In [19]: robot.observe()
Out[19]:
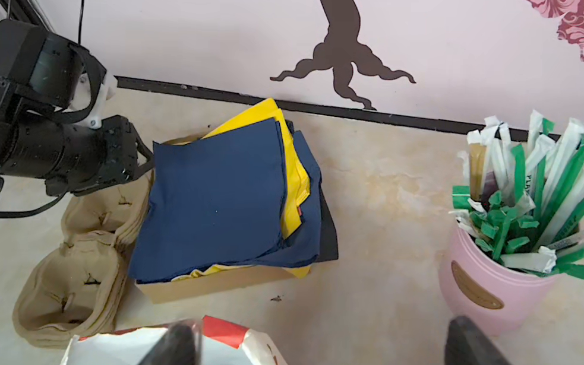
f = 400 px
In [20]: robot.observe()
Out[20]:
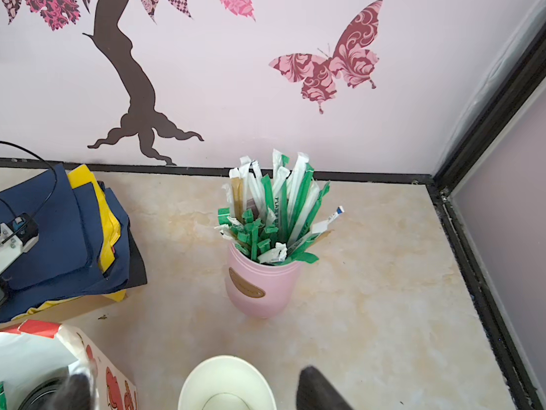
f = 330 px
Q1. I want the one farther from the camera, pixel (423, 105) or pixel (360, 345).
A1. pixel (423, 105)

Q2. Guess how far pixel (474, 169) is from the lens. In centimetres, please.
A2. 72.4

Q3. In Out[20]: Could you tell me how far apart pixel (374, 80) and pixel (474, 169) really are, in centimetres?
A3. 25.6

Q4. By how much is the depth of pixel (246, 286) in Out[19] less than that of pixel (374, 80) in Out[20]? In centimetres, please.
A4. 8.3

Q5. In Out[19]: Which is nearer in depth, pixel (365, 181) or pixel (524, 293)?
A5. pixel (524, 293)

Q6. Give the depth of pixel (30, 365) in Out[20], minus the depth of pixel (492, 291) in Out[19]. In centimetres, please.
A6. -10.5

